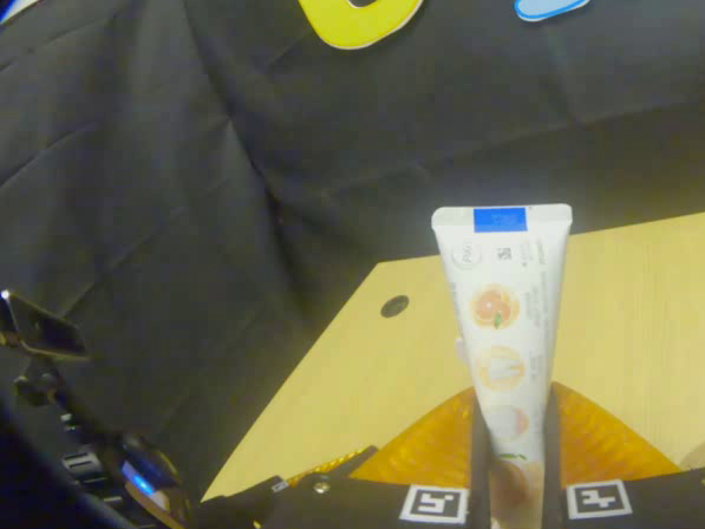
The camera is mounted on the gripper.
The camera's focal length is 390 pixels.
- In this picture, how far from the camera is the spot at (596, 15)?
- The spot at (596, 15) sits about 29.9 centimetres away.
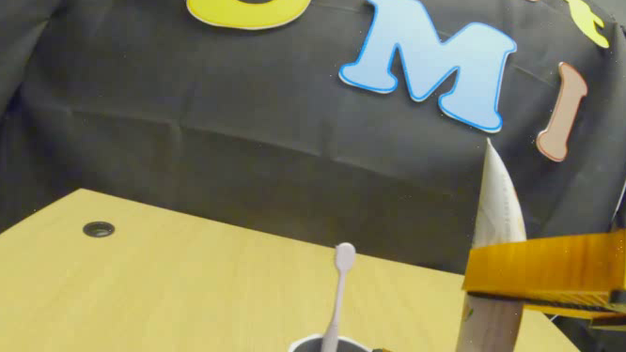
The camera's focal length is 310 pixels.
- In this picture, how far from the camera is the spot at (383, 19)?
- The spot at (383, 19) sits about 54.2 centimetres away.
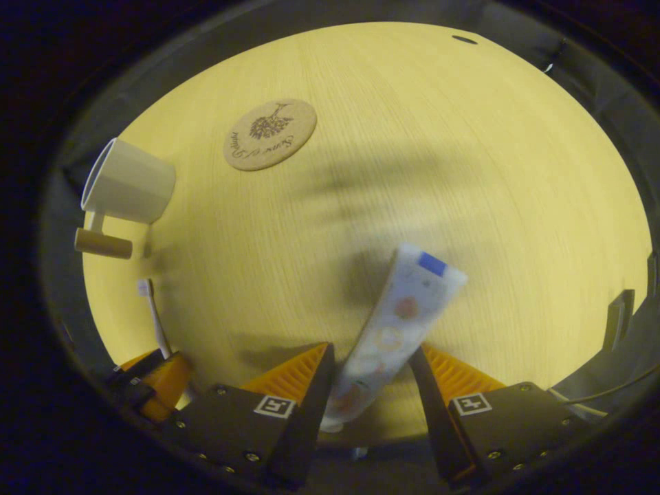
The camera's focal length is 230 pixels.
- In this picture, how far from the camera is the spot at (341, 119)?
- The spot at (341, 119) sits about 16.5 centimetres away.
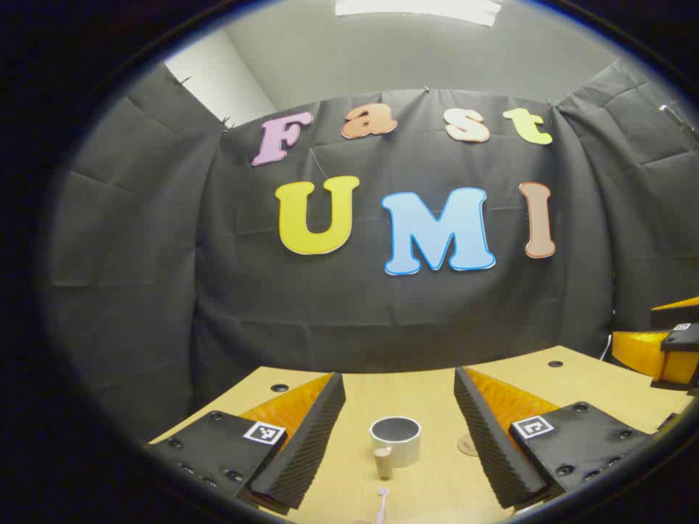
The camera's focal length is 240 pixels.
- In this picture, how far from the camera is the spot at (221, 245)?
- The spot at (221, 245) sits about 69.5 centimetres away.
